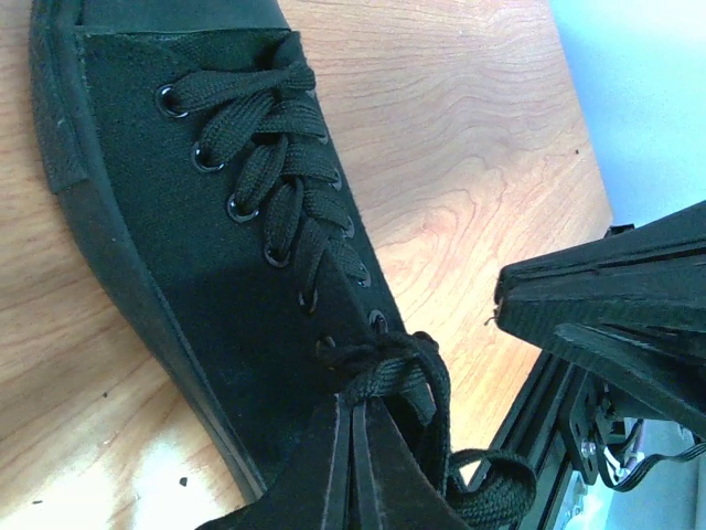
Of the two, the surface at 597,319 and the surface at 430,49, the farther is the surface at 430,49.
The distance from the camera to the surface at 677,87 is fifty-three centimetres.
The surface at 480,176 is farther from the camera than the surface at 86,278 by nineteen centimetres.
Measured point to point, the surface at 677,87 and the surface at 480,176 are forty centimetres apart.
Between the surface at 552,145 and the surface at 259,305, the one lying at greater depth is the surface at 552,145.
